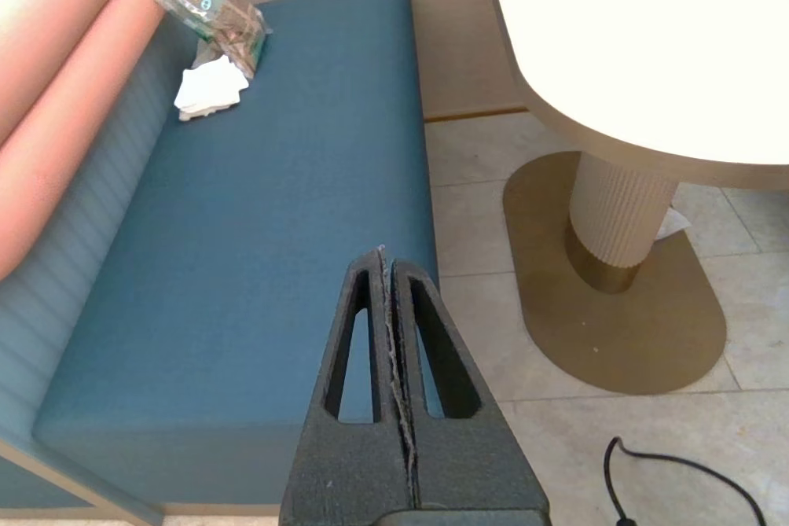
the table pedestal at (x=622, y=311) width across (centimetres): 39.1
